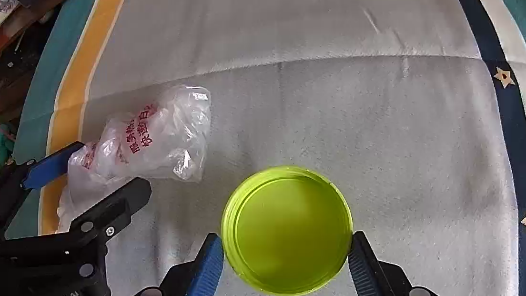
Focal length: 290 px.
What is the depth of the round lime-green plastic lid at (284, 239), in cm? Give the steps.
Actual span ≈ 5.6 cm
Endpoints: (275, 294), (297, 167)
Span in the image = √((297 - 275)² + (294 - 167)²) = 129 px
Depth = focal length × actual span / span in the image = 290 × 5.6 / 129 = 12.6 cm
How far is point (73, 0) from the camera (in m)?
0.270
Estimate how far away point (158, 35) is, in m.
0.212
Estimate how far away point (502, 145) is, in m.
0.139
